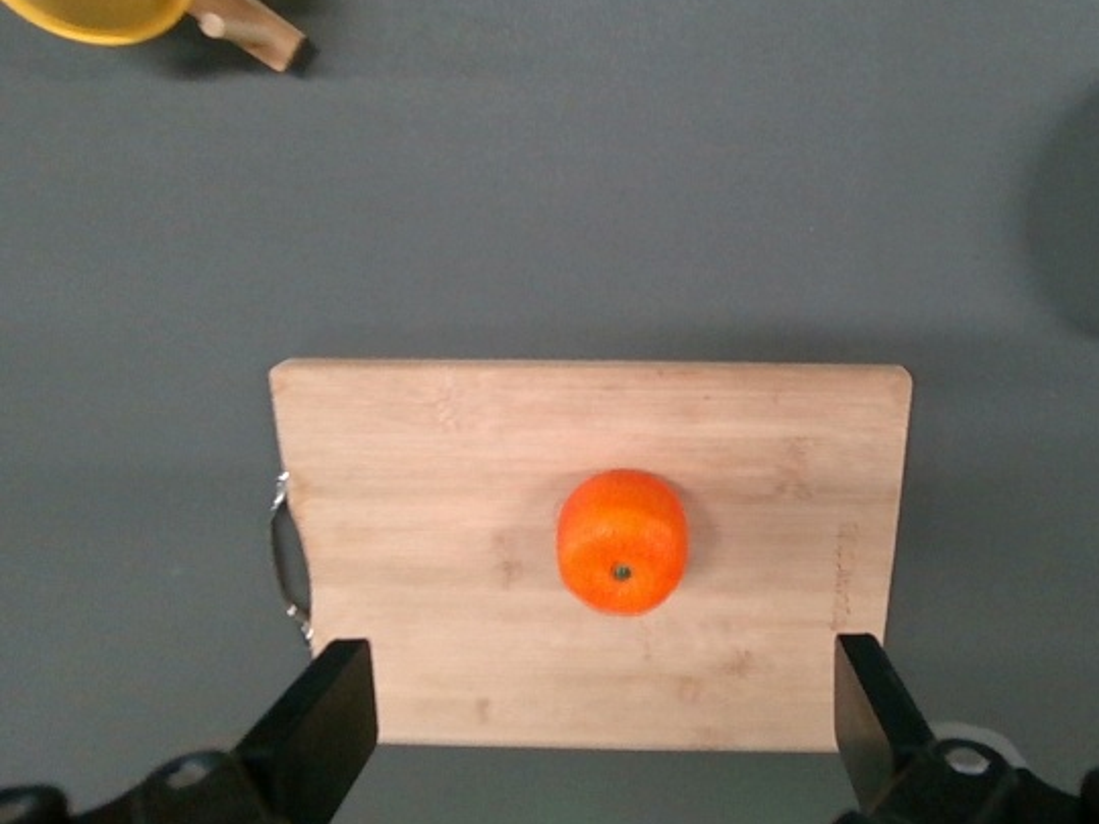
The cutting board located at (432, 471) has a depth from the camera of 42 centimeters.
Side to side, the width of the orange located at (621, 527) is about 6 centimeters.
Measured across, the cutting board located at (432, 471) comes to 32 centimeters.
